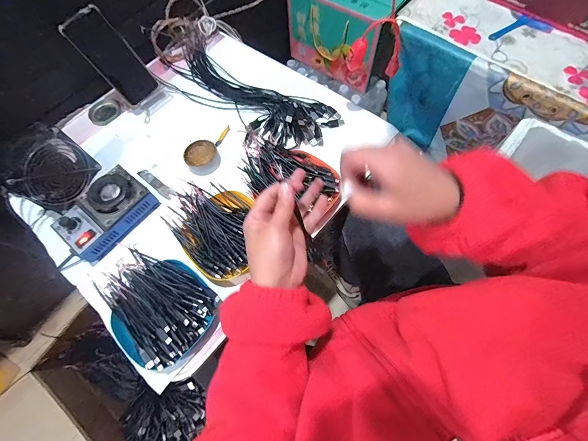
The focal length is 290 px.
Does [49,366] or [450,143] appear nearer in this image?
[49,366]

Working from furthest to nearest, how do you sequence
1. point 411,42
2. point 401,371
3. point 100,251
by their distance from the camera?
point 411,42 → point 100,251 → point 401,371

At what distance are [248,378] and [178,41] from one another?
744 mm

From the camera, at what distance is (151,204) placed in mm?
524

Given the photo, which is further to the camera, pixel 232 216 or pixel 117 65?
pixel 117 65

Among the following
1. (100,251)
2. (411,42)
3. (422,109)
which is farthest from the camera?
(422,109)

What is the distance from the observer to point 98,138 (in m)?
0.608

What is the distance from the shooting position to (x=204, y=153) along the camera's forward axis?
1.819ft

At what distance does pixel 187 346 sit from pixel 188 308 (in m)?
0.052

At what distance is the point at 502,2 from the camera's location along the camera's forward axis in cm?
65.9

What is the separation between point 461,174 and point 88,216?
0.550 meters

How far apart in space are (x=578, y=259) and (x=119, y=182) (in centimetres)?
60.5

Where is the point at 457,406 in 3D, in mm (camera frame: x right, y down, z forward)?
(121, 137, 214)

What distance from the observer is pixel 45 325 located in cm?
99.4

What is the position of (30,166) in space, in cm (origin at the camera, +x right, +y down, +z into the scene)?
(-42.3, -8.7, 46.6)

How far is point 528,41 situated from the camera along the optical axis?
24.53 inches

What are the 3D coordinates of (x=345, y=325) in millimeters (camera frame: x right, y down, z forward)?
(69, 142, 391)

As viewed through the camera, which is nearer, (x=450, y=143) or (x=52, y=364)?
(x=52, y=364)

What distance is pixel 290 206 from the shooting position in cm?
32.3

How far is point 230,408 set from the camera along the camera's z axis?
295mm

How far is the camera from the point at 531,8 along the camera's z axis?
2.065ft

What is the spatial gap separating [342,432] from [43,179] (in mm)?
583

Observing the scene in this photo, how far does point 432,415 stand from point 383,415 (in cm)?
3.9
